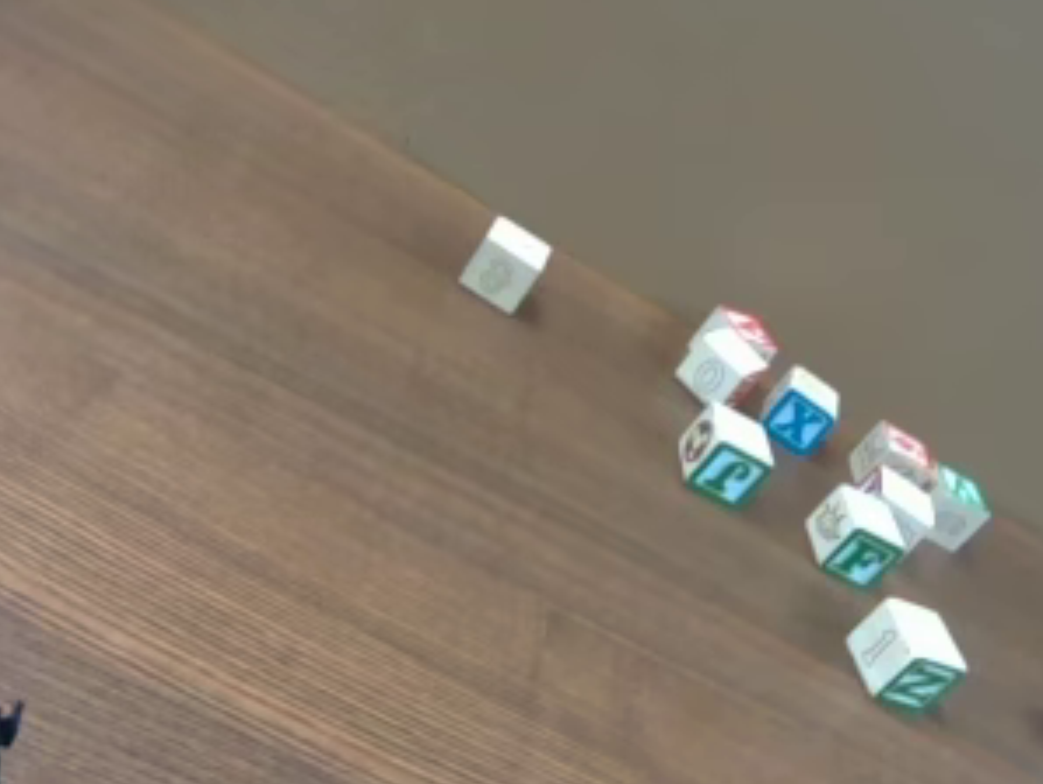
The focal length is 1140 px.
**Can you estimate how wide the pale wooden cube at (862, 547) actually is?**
40 millimeters

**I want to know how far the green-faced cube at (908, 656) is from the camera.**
451 millimeters

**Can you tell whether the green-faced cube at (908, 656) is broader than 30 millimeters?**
yep

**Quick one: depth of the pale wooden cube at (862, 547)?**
517 millimeters

